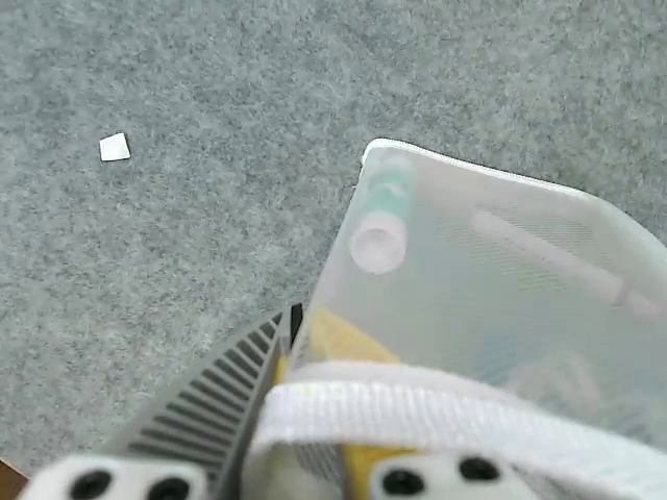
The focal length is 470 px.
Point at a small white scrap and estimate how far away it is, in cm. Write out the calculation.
Location: (114, 147)
Endpoints: (99, 149), (129, 145)
Size in the image = sqrt((129 - 99)**2 + (149 - 145)**2) = 30 px
True size ~ 1.5 cm
Distance from the camera = focal length * true size / size in the image = 470 * 1.5 / 30 = 23.5 cm
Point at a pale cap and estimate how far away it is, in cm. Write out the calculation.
Location: (379, 224)
Endpoints: (366, 271), (394, 214)
Size in the image = sqrt((394 - 366)**2 + (271 - 214)**2) = 64 px
True size ~ 2.4 cm
Distance from the camera = focal length * true size / size in the image = 470 * 2.4 / 64 = 17.6 cm
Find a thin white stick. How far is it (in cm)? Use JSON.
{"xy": [552, 259], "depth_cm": 18.9}
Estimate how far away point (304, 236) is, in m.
0.248
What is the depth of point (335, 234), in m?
0.239
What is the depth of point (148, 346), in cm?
25.0
